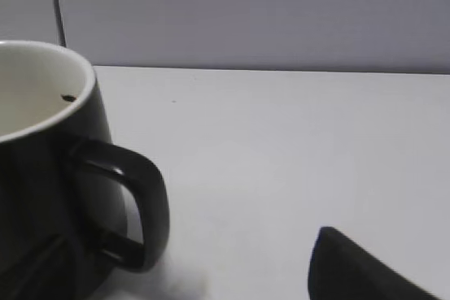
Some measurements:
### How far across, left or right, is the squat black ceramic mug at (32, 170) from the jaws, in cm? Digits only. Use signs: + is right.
-4.8

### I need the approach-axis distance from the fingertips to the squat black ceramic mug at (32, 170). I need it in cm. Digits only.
1.1

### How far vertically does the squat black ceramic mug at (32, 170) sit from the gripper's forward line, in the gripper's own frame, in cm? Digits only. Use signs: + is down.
-2.7

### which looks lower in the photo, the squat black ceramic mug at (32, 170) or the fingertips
the fingertips

